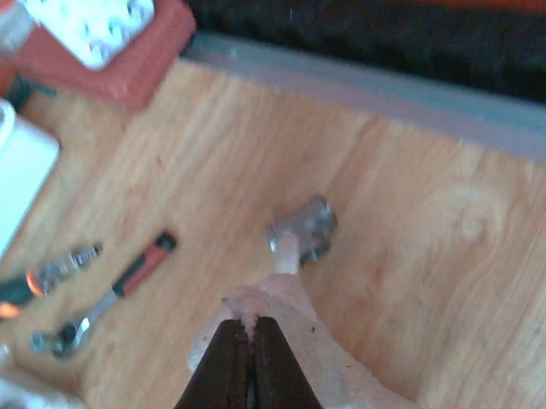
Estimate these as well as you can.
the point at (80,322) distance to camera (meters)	0.353
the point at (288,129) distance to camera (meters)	0.339
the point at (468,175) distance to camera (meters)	0.272
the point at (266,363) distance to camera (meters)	0.072
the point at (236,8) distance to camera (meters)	0.384
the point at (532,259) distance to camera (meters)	0.244
